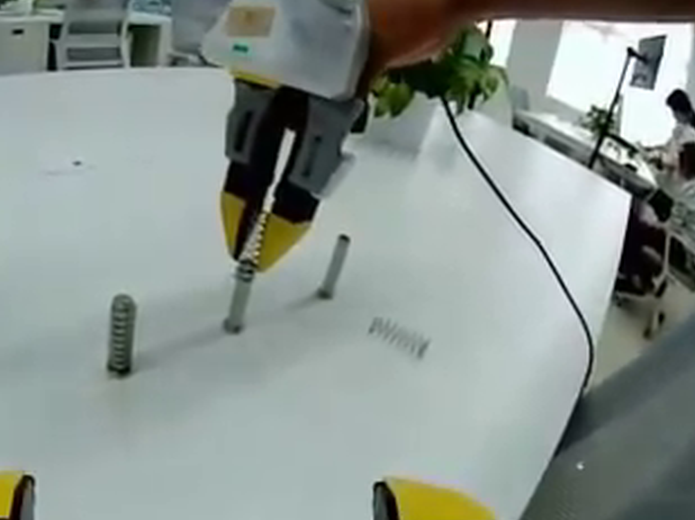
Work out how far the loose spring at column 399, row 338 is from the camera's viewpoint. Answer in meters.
0.405 meters.
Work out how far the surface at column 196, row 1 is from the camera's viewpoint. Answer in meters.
2.585 meters.
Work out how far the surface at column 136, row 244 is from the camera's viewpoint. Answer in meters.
0.404 meters.
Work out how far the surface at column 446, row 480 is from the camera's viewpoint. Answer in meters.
0.286 meters.
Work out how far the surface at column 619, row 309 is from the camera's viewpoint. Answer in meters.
2.745 meters.
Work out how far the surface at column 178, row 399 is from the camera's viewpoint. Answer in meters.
0.273 meters.
